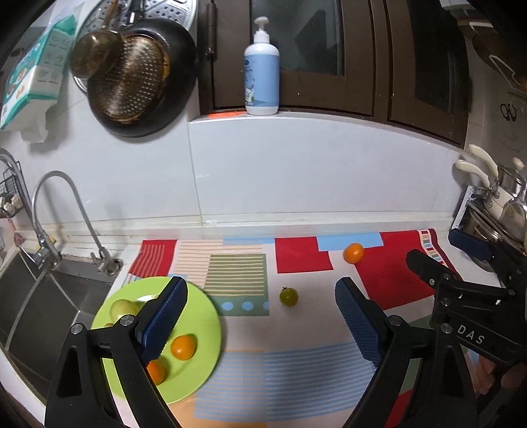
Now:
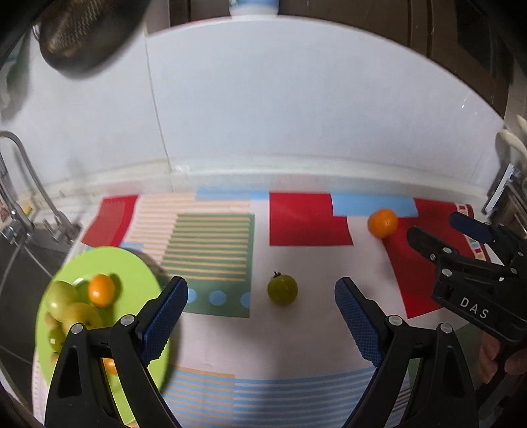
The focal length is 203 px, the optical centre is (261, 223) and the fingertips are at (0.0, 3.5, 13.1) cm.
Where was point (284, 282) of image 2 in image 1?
[289, 292]
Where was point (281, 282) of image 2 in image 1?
[287, 292]
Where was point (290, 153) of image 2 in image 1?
[288, 211]
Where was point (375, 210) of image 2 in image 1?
[348, 244]
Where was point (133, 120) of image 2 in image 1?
[175, 184]
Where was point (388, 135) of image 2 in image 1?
[356, 191]
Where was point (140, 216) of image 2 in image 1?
[180, 255]
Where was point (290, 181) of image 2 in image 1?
[288, 230]
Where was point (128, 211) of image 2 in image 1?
[169, 251]
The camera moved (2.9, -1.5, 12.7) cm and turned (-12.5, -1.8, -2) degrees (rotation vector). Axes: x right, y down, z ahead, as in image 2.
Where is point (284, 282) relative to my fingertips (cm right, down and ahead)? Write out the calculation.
Match in image 1: (289, 292)
Lens distortion: small
Corrected for the turn = (289, 292) rotated by (12.5, 1.8, 2) degrees = (292, 247)
Parallax in y = 247 − 282 = -35 px
Pixels from centre = 247 − 223 = 24 px
Depth = (focal length × move down − pixels from centre × move ahead) / parallax = (203 × (-1.5) − 24 × 12.7) / (-35) = (-304.5 − 304.8) / (-35) = -609.3 / (-35) = 17.4 cm
Right of the camera ≈ 2.1 cm
Down from the camera ≈ 5.2 cm
Offset = (right, down, depth) − fingertips = (2.1, 5.2, 17.4) − (0.0, 3.5, 13.1) = (2.1, 1.7, 4.3) cm
Between the fingers? no
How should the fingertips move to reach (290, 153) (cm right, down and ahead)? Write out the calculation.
Match in image 1: (288, 211)
Lens distortion: too large to triangulate
Depth by eye ≈ 26.4 cm
Right of the camera ≈ 4.0 cm
Down from the camera ≈ -9.6 cm
Offset = (right, down, depth) − fingertips = (4.0, -9.6, 26.4) − (0.0, 3.5, 13.1) = (4.0, -13.1, 13.3) cm
Between the fingers? no
